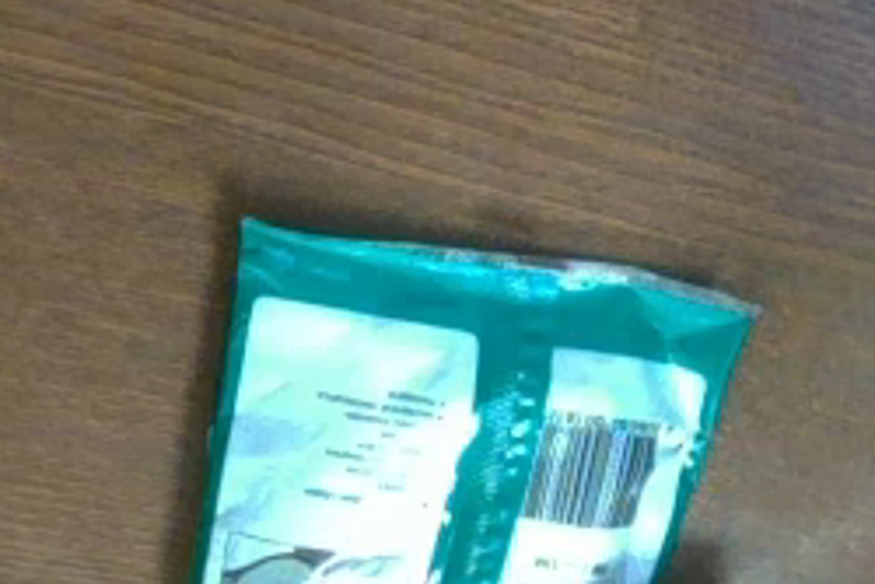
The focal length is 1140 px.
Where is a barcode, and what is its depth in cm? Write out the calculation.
Location: (596, 452)
Endpoints: (583, 527), (601, 417)
Size in the image = √((601 − 583)² + (527 − 417)²) = 111 px
Physical size ≈ 3.1 cm
Depth = focal length × physical size / size in the image = 1140 × 3.1 / 111 = 31.8 cm
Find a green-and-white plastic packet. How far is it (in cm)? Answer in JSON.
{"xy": [470, 393], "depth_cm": 29.6}
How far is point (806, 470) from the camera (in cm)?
33.4
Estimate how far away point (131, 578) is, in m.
0.313
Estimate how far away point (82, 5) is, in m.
0.286
